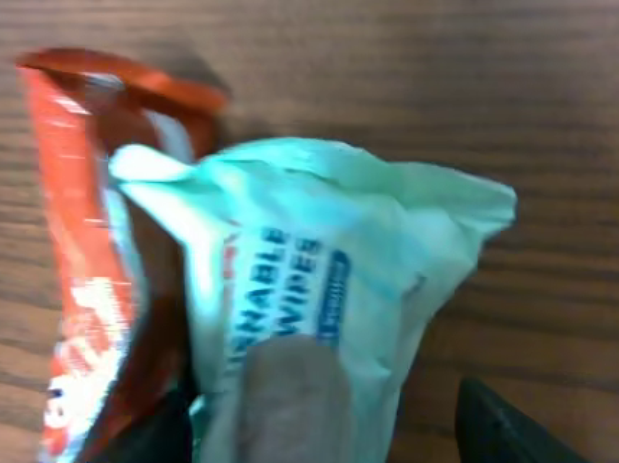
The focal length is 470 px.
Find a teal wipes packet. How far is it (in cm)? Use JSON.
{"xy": [331, 235], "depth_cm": 8.3}
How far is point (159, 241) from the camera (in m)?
0.088
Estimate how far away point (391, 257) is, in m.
0.087
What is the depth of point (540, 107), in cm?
12.4
